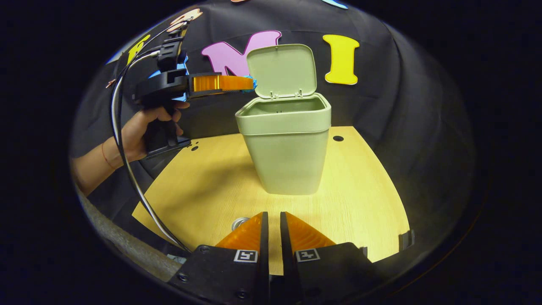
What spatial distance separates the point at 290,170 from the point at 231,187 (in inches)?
9.41

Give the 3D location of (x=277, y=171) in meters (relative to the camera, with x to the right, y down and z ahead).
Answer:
(0.015, 0.040, 0.324)

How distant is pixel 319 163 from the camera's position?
0.283 m

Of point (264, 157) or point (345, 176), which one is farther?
point (345, 176)

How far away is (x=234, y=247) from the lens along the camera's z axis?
0.077m

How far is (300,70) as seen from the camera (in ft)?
0.990

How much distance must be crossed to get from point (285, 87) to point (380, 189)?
45.1 centimetres

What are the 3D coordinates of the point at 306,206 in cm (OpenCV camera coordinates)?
(9.5, 14.9, 33.6)

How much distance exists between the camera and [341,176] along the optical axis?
390mm

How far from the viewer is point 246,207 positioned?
366mm

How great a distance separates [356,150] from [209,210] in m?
0.590

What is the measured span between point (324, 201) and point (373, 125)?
596 mm

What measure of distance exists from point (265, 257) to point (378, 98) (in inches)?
30.02

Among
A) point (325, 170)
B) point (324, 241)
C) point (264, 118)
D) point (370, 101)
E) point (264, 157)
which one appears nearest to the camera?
point (324, 241)

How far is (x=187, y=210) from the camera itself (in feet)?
1.214

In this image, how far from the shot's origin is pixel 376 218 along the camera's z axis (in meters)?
0.237

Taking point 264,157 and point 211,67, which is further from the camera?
point 211,67

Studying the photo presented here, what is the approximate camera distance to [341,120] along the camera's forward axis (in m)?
0.621

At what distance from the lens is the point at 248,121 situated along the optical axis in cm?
25.0

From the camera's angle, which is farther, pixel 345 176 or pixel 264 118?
pixel 345 176

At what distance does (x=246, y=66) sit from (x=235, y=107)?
0.251 metres

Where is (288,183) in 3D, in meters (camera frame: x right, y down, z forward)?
(0.044, 0.078, 0.345)

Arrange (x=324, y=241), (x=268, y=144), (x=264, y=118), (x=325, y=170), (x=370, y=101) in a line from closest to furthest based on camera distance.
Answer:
(x=324, y=241), (x=264, y=118), (x=268, y=144), (x=325, y=170), (x=370, y=101)
